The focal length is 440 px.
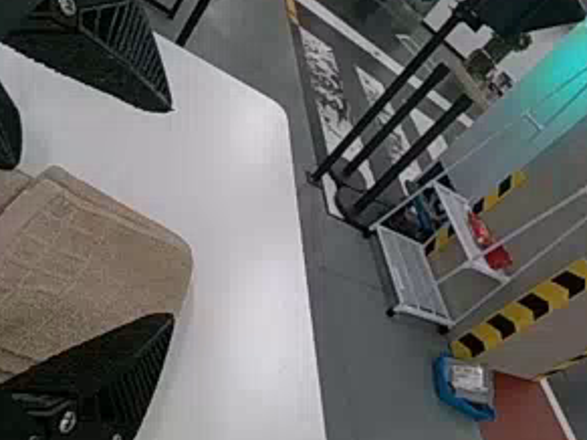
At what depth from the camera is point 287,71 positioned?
3446mm

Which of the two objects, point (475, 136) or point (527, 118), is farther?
point (475, 136)

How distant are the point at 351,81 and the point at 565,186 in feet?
8.887

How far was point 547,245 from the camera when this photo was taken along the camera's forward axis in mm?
1935

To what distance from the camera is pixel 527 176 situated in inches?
85.17

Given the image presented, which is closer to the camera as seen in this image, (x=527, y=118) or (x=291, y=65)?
(x=527, y=118)

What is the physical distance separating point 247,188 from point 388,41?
7.026m

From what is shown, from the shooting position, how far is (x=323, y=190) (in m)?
2.528

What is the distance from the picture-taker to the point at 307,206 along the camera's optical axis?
231.3 cm

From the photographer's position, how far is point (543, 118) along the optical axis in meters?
2.193

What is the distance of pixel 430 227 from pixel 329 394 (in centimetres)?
141.2

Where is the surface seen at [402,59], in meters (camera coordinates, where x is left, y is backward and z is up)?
(-1.694, -6.598, 2.494)

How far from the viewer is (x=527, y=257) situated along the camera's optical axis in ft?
6.557

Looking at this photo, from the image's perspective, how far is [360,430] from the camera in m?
1.543

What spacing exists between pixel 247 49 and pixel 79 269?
3174 mm

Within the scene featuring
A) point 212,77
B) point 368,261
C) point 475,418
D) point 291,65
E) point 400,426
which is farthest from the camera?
point 291,65

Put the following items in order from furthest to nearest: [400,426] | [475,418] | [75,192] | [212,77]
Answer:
[475,418] → [400,426] → [212,77] → [75,192]

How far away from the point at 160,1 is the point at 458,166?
2125 millimetres

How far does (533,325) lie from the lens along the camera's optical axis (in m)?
2.001

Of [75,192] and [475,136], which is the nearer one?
[75,192]

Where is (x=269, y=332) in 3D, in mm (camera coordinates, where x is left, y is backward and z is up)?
(26, -503, -126)

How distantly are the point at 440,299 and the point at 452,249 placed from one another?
0.304 metres

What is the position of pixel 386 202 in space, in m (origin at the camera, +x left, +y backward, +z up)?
(-0.606, -2.803, 0.112)
